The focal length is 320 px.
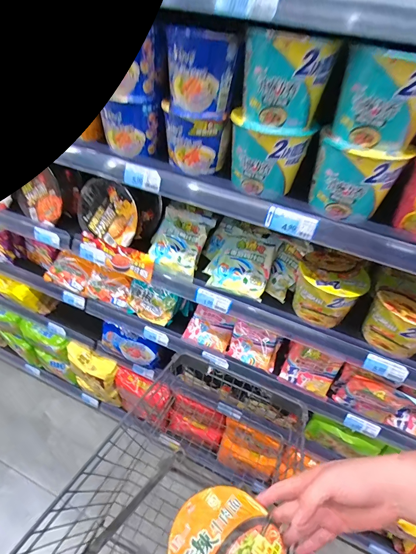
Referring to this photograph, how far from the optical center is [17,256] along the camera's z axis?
1.048 metres

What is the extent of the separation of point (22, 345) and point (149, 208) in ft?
2.992

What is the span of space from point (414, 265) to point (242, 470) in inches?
37.64

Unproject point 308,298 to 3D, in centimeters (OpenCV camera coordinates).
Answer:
(20.1, 4.3, 63.9)

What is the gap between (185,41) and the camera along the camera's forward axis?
450 millimetres

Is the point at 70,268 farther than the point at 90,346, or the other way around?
the point at 90,346

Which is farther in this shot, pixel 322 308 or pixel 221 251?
pixel 221 251

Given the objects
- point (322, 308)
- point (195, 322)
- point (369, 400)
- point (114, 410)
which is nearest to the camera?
point (322, 308)

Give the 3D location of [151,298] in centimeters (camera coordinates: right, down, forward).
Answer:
(-16.0, 6.1, 89.7)

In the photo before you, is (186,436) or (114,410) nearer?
(186,436)

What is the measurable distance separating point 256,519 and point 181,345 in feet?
1.698

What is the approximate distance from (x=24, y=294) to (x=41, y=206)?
0.398 metres

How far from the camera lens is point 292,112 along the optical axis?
1.495 feet

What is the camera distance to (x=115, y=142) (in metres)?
0.601

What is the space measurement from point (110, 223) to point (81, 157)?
0.575ft

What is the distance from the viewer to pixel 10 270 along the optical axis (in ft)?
3.434

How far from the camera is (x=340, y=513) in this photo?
1.228 feet

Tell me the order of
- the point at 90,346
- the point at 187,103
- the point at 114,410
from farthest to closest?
the point at 114,410 > the point at 90,346 > the point at 187,103

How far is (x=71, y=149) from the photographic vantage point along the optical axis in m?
0.639

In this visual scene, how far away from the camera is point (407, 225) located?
1.582ft

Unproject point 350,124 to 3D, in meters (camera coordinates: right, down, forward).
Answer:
(0.193, -0.207, 0.431)

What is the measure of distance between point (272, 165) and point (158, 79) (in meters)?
0.251

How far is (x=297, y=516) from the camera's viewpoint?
1.197 feet
